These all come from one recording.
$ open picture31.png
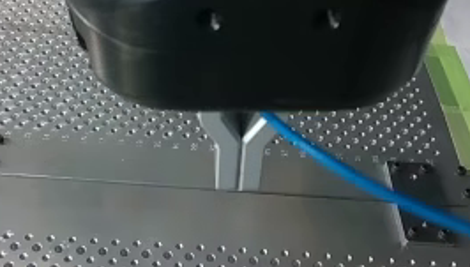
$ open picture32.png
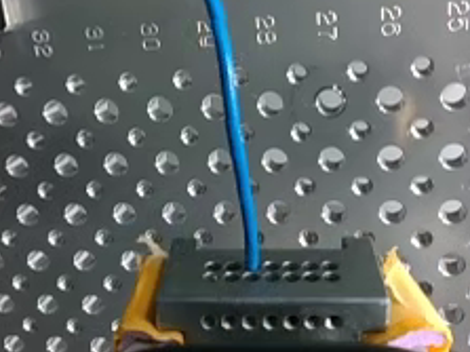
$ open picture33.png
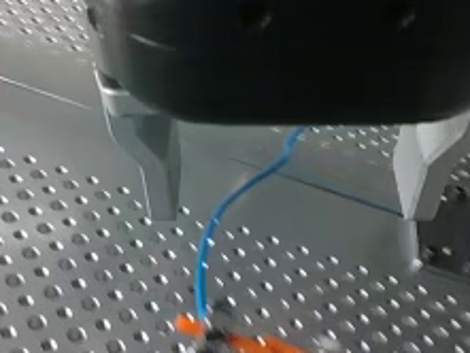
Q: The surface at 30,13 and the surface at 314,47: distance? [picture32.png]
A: The real-world distance between the surface at 30,13 and the surface at 314,47 is approximately 99mm.
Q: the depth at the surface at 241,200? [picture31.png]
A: The depth at the surface at 241,200 is 542mm.
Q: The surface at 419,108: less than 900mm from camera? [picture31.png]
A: Yep
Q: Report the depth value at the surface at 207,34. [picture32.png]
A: The estimated depth of the surface at 207,34 from the camera is 213mm.
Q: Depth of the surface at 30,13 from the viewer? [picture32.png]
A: The surface at 30,13 has a depth from the camera of 225mm.
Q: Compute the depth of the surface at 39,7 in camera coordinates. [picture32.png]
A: The surface at 39,7 appears at a camera distance of 223mm.
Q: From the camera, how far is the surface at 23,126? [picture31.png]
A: The photo places the surface at 23,126 at a depth of 573mm.
